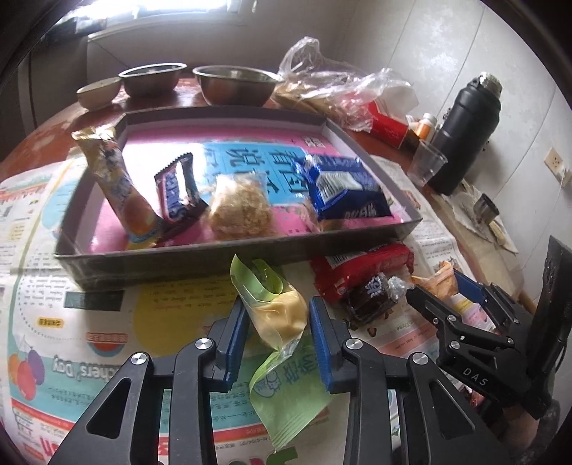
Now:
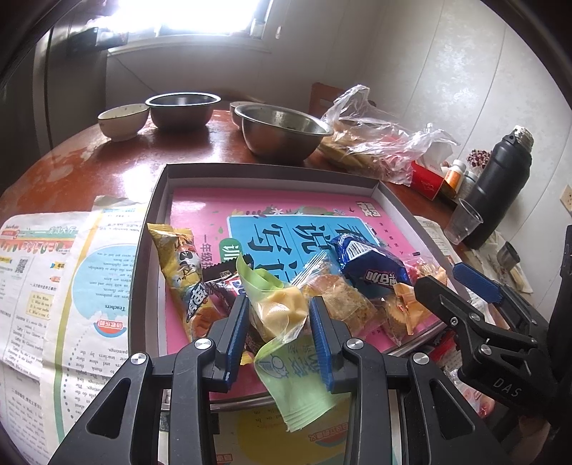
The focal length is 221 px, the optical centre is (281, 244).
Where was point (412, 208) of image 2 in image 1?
[369, 148]
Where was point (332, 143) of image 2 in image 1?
[286, 93]
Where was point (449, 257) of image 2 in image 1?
[408, 192]
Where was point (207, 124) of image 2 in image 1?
[175, 89]
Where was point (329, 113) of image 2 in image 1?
[282, 66]
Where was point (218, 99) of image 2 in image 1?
[184, 66]
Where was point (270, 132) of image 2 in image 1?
[223, 84]
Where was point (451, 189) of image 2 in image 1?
[418, 138]
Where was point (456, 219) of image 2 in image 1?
[418, 159]
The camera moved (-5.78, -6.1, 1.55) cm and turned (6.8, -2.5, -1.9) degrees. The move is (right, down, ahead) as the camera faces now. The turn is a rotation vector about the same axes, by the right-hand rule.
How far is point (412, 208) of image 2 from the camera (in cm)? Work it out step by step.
Match in image 1: (369, 148)
Lens distortion: too large to triangulate
Depth by eye ≈ 37.1 cm
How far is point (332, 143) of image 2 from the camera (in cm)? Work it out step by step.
Match in image 1: (286, 93)
Lens distortion: too large to triangulate
Depth by eye ≈ 37.7 cm
